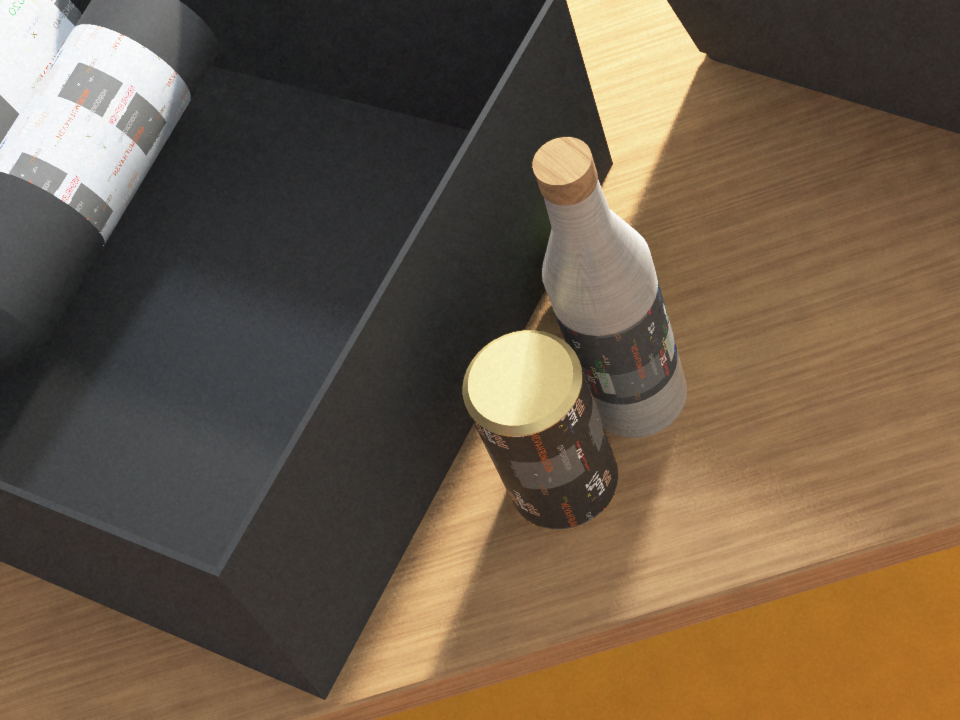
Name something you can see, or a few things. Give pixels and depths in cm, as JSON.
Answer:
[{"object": "bottle", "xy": [607, 297], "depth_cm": 92.2}]

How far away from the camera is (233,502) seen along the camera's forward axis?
1082 mm

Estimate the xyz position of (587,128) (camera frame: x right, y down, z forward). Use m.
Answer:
(0.068, -0.146, 1.102)

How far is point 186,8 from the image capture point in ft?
3.711

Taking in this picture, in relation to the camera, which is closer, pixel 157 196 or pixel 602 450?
pixel 602 450

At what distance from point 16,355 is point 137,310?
4.49 inches

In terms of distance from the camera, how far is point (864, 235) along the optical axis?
3.535 ft

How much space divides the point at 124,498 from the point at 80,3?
0.410 m

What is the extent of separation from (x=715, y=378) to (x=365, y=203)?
28.2 cm

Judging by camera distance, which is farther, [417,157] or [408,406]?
[417,157]

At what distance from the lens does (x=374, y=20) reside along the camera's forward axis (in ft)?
3.714

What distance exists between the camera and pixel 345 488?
95.1cm

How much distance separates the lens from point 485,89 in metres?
1.141

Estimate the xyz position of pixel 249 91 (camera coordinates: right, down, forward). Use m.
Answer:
(-0.167, -0.194, 1.265)

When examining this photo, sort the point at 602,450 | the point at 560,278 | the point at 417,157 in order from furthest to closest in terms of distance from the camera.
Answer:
1. the point at 417,157
2. the point at 602,450
3. the point at 560,278

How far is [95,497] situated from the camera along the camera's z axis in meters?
1.109

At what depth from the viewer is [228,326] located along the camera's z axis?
1.156 meters

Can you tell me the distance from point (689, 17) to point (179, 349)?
0.397m
